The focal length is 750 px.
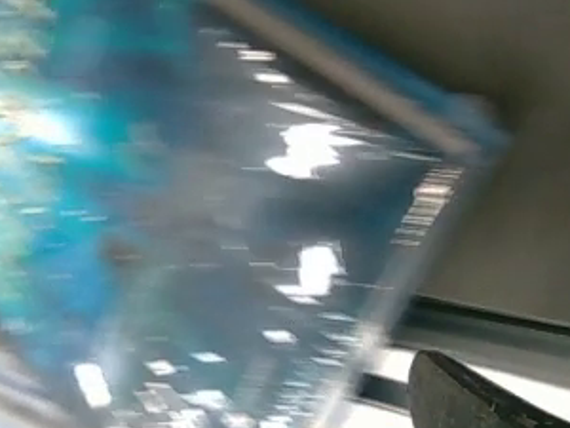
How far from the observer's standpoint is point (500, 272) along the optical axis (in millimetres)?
164

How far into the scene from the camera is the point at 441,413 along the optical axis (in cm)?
13.3

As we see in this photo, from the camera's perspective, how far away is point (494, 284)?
166 millimetres

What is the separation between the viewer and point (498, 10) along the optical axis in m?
0.147

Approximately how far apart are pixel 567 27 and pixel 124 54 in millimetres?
96

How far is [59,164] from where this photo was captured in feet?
0.675

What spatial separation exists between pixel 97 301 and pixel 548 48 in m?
0.137

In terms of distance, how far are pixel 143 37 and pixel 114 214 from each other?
4.9cm

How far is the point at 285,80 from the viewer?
159 millimetres

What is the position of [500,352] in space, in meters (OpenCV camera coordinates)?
(0.047, 0.031, 0.168)

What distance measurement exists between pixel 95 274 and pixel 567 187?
0.417 feet

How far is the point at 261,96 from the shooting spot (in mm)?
162

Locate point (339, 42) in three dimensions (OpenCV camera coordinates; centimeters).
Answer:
(1.1, -3.6, 16.3)

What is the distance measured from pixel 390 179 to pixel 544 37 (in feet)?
0.123

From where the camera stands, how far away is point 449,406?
0.129 m

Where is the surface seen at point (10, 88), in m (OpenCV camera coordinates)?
(-0.079, -0.036, 0.208)

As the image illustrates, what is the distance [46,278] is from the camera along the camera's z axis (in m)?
0.228

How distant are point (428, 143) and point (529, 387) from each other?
6.0 centimetres
